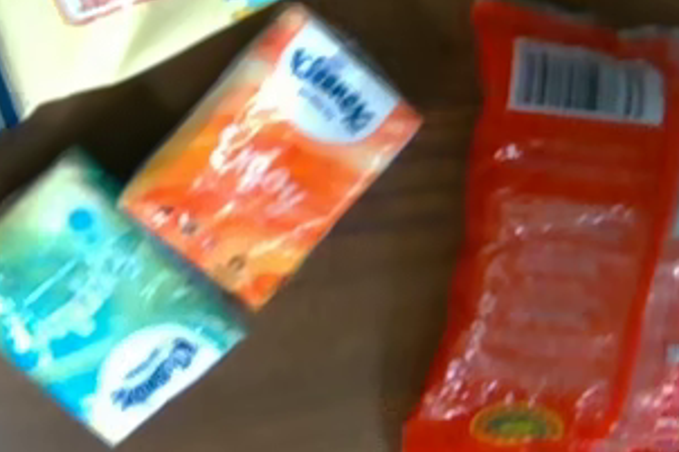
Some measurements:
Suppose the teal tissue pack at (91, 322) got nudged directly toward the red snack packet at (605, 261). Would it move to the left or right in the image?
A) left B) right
B

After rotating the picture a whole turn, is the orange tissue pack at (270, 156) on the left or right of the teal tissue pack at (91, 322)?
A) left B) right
B

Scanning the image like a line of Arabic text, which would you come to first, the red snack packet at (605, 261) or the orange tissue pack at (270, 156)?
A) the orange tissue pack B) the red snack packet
B

